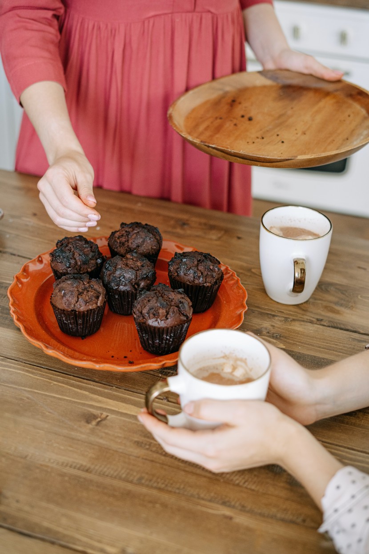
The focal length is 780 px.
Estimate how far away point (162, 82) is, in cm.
125.6
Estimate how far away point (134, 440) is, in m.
0.80
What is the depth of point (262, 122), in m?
1.14
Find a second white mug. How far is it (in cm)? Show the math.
Position in the image: (293, 252)
Endpoints: (286, 303), (298, 207)
Size in the image = √((298 - 286)² + (303 - 207)²) = 97 px
Actual size ≈ 12.2 cm
Depth = focal length × actual size / size in the image = 780 × 12.2 / 97 = 98.1 cm
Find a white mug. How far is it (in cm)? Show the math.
Position in the image: (206, 389)
Endpoints: (149, 411), (262, 345)
Size in the image = √((262 - 149)² + (411 - 345)²) = 131 px
Actual size ≈ 12.8 cm
Depth = focal length × actual size / size in the image = 780 × 12.8 / 131 = 76.2 cm
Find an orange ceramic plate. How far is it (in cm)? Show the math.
Position in the image: (114, 326)
Endpoints: (13, 318), (243, 313)
Size in the image = √((243 - 13)² + (318 - 313)²) = 230 px
Actual size ≈ 27.9 cm
Depth = focal length × actual size / size in the image = 780 × 27.9 / 230 = 94.6 cm
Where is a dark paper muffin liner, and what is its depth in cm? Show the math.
Position in the image: (161, 337)
Endpoints: (139, 338), (185, 336)
Size in the image = √((185 - 139)² + (338 - 336)²) = 46 px
Actual size ≈ 5.3 cm
Depth = focal length × actual size / size in the image = 780 × 5.3 / 46 = 89.9 cm
